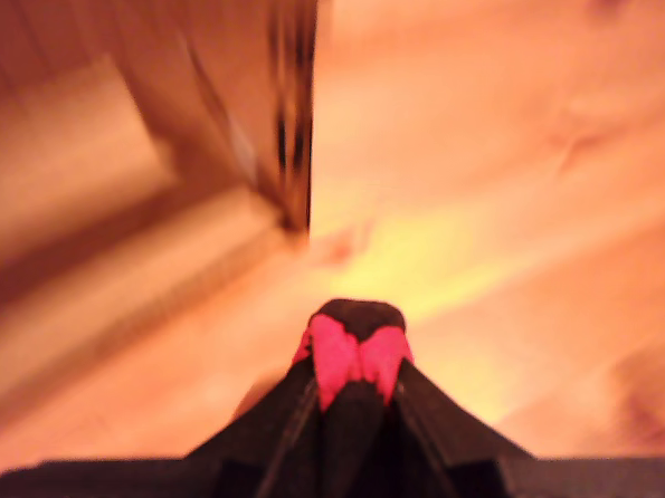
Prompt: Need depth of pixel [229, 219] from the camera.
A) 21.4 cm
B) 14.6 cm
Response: A

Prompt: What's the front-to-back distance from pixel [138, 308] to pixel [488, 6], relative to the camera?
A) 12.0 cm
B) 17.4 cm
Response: A

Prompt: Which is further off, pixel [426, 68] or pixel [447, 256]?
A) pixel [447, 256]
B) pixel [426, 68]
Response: B

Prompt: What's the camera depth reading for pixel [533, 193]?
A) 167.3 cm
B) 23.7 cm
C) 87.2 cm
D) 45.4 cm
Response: B

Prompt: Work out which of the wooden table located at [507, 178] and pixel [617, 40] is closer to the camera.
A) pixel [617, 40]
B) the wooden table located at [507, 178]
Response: B

